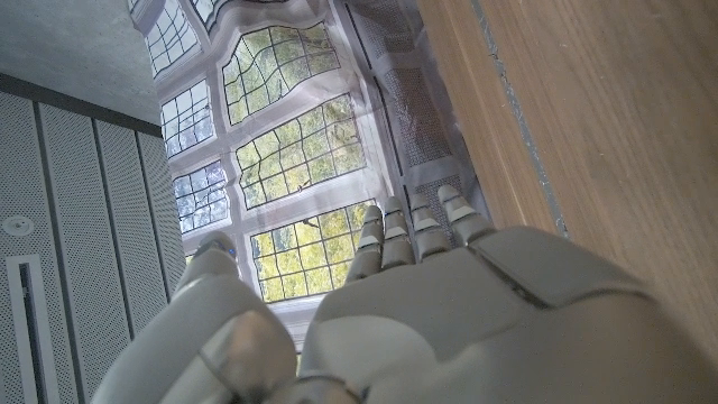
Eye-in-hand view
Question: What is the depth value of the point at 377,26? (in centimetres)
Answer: about 58.7 cm

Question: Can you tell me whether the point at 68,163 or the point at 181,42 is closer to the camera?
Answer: the point at 181,42

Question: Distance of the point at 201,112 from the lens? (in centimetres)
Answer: about 72.4 cm

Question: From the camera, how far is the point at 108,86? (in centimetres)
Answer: about 121.0 cm

